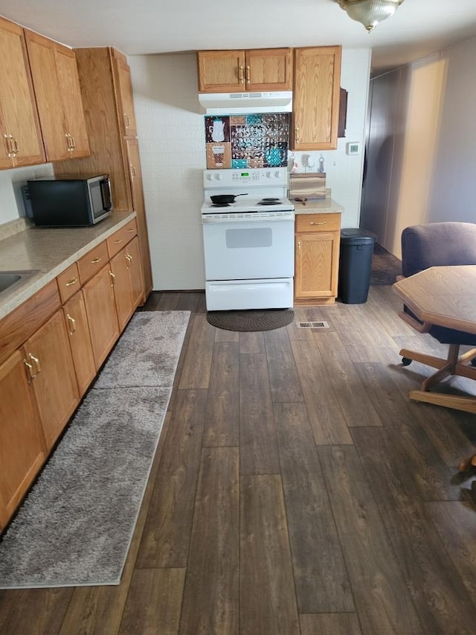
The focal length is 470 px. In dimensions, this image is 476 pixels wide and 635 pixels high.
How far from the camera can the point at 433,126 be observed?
15.3 feet

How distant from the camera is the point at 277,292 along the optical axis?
4.09 meters

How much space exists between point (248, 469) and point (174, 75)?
3.43m

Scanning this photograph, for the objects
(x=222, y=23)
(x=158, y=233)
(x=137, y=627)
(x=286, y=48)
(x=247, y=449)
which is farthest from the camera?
(x=158, y=233)

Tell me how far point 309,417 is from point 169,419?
2.55 ft

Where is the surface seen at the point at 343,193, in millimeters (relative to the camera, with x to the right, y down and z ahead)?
(1006, -1187, 4480)

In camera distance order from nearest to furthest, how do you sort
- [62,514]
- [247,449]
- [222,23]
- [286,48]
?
[62,514] → [247,449] → [222,23] → [286,48]

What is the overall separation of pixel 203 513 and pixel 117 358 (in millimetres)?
1644

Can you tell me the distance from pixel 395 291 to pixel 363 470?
931mm

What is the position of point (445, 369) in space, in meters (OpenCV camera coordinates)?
(1.27, 0.32, 2.87)

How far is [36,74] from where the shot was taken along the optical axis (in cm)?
288

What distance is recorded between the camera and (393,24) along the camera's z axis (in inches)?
126

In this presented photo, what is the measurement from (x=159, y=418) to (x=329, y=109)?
9.69 feet

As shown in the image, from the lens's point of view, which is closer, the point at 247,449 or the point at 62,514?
the point at 62,514

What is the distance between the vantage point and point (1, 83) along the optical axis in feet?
8.20

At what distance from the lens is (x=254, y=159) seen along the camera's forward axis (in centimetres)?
432

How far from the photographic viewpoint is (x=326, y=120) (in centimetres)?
401

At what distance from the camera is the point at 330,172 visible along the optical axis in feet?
14.5

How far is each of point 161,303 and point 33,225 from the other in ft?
4.64

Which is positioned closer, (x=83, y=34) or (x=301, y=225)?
(x=83, y=34)

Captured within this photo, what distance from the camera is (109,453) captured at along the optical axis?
92.5 inches

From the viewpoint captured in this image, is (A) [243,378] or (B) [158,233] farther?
(B) [158,233]

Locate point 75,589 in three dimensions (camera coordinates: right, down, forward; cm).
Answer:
(-57, 96, 165)
